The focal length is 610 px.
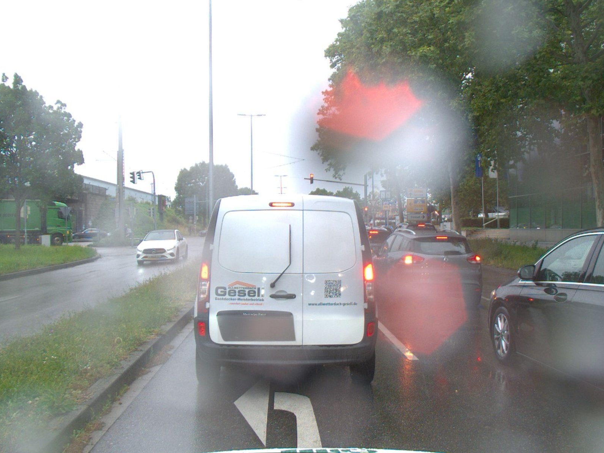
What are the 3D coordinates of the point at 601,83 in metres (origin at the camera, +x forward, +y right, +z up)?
(18.33, 9.00, 4.08)

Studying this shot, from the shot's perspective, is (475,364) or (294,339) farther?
(475,364)

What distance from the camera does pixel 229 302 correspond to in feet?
18.0

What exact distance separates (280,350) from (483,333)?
23.4ft

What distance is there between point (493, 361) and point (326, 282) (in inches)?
263

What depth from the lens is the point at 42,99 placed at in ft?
102

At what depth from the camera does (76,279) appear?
1964 cm

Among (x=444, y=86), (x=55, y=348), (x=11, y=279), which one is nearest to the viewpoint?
(x=55, y=348)

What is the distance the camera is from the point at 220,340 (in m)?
5.48

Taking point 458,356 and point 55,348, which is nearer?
point 55,348

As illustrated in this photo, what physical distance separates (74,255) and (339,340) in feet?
93.0

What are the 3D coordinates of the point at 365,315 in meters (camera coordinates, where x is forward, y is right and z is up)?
(5.51, 0.57, -0.76)

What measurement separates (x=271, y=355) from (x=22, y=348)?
3.37m

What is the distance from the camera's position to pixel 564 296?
557 centimetres

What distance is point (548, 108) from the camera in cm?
1795

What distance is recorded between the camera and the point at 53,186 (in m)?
30.9

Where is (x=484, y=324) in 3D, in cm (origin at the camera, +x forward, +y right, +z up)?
(1145, 341, -176)

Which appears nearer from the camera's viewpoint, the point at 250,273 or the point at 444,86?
the point at 250,273

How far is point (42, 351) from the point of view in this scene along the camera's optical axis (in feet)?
20.6

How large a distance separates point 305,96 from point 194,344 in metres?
2.32

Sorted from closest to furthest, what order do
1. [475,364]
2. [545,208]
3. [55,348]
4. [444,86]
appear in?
[55,348], [475,364], [444,86], [545,208]

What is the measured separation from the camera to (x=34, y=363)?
19.2 ft

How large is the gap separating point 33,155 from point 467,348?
28.4 meters
